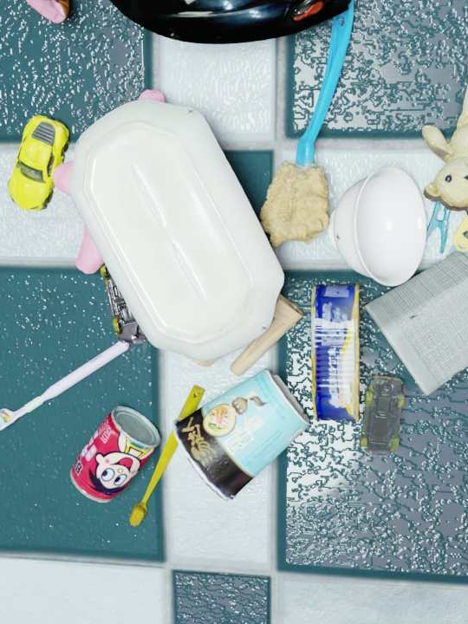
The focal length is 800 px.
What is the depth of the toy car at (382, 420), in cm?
86.9
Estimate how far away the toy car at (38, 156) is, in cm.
86.0
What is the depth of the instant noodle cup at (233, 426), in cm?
86.2
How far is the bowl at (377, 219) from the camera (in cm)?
80.5
